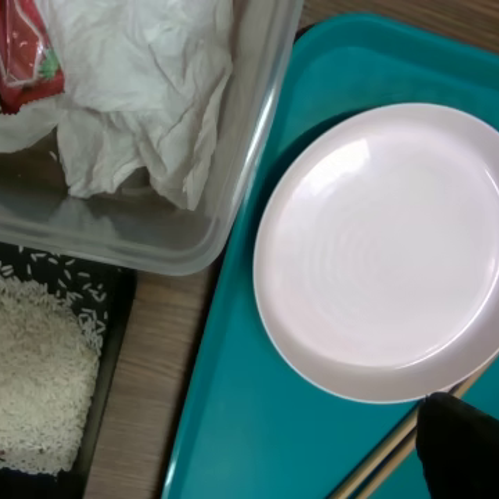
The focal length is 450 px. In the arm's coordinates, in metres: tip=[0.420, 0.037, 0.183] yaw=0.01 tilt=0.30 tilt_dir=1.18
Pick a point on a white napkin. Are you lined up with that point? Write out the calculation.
White napkin: at (143, 53)
Spot straight below the gripper: (166, 251)
Error right in the image ≈ -0.012 m
Error up in the image ≈ 0.108 m
Image right, in the arm's axes = (cos(yaw), sin(yaw)) = (cos(0.01), sin(0.01)) = (1.000, 0.010)
Image up, in the arm's axes = (-sin(yaw), cos(yaw)) = (-0.010, 1.000)
Move = error right × image right + error up × image up = -0.012 × (1.000, 0.010) + 0.108 × (-0.010, 1.000) = (-0.013, 0.108) m
New position = tip + move = (0.420, 0.037) + (-0.013, 0.108) = (0.407, 0.145) m
Distance to move = √((-0.013)² + 0.108²) = 0.109 m
Lined up (within 0.02 m)? 0.109 ≥ 0.02, so no
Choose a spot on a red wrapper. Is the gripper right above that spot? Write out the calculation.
Red wrapper: at (27, 76)
Spot straight below the gripper: (166, 251)
Error right in the image ≈ -0.068 m
Error up in the image ≈ 0.095 m
Image right, in the arm's axes = (cos(yaw), sin(yaw)) = (cos(0.01), sin(0.01)) = (1.000, 0.010)
Image up, in the arm's axes = (-sin(yaw), cos(yaw)) = (-0.010, 1.000)
Move = error right × image right + error up × image up = -0.068 × (1.000, 0.010) + 0.095 × (-0.010, 1.000) = (-0.069, 0.094) m
New position = tip + move = (0.420, 0.037) + (-0.069, 0.094) = (0.351, 0.131) m
Distance to move = √((-0.069)² + 0.094²) = 0.117 m
Lined up (within 0.02 m)? 0.117 ≥ 0.02, so no
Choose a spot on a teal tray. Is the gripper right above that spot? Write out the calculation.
Teal tray: at (273, 437)
Spot straight below the gripper: (166, 251)
Error right in the image ≈ 0.074 m
Error up in the image ≈ -0.133 m
Image right, in the arm's axes = (cos(yaw), sin(yaw)) = (cos(0.01), sin(0.01)) = (1.000, 0.010)
Image up, in the arm's axes = (-sin(yaw), cos(yaw)) = (-0.010, 1.000)
Move = error right × image right + error up × image up = 0.074 × (1.000, 0.010) + (-0.133) × (-0.010, 1.000) = (0.075, -0.132) m
New position = tip + move = (0.420, 0.037) + (0.075, -0.132) = (0.495, -0.095) m
Distance to move = √(0.075² + (-0.132)²) = 0.152 m
Lined up (within 0.02 m)? 0.152 ≥ 0.02, so no
